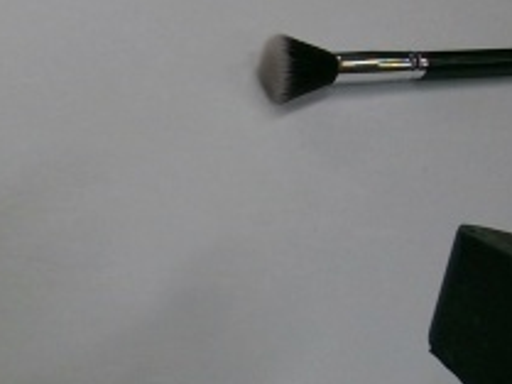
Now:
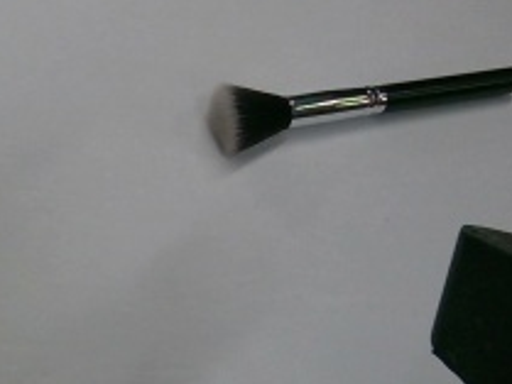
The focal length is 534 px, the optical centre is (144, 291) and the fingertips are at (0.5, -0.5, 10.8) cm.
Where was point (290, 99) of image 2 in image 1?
[337, 54]
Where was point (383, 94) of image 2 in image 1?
[424, 59]
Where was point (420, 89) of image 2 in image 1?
[459, 59]
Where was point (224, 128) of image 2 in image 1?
[274, 73]
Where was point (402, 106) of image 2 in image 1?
[441, 74]
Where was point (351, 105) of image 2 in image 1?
[394, 66]
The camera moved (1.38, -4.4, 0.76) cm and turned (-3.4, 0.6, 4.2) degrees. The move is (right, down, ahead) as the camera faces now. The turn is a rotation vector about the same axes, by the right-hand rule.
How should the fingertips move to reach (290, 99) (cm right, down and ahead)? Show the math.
Match in image 1: (337, 54)
Lens distortion: small
With the camera's turn undone = (337, 54) rotated by (3.4, -0.6, -4.2) degrees = (317, 2)
Parallax in y = 2 - 99 = -97 px
Pixels from centre = 2 - 291 = -289 px
Depth = (focal length × move down - pixels from centre × move ahead) / parallax = (534 × (-4.4) - (-289) × 0.76) / (-97) = (-2349.6 - (-219.64)) / (-97) = -2129.96 / (-97) = 22.0 cm
Right of the camera = (x - centre x) × depth / focal length = (290 - 144) × 22.0 / 534 = 6.0 cm
Down from the camera = (y - centre y) × depth / focal length = (99 - 291) × 22.0 / 534 = -7.9 cm
Offset = (right, down, depth) - fingertips = (6.0, -7.9, 22.0) - (0.5, -0.5, 10.8) = (5.5, -7.4, 11.2) cm
If I closed now, would that point be between the fingertips? no
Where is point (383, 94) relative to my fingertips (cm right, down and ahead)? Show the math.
Match in image 1: (424, 59)
Lens distortion: small
With the camera's turn undone = (424, 59) rotated by (3.4, -0.6, -4.2) degrees = (406, 1)
Parallax in y = 1 - 94 = -93 px
Pixels from centre = 1 - 291 = -290 px
Depth = (focal length × move down - pixels from centre × move ahead) / parallax = (534 × (-4.4) - (-290) × 0.76) / (-93) = (-2349.6 - (-220.4)) / (-93) = -2129.2 / (-93) = 22.9 cm
Right of the camera ≈ 10.3 cm
Down from the camera ≈ -8.6 cm
Offset = (right, down, depth) - fingertips = (10.3, -8.6, 22.9) - (0.5, -0.5, 10.8) = (9.8, -8.1, 12.1) cm
If I closed now, would that point be between the fingertips? no
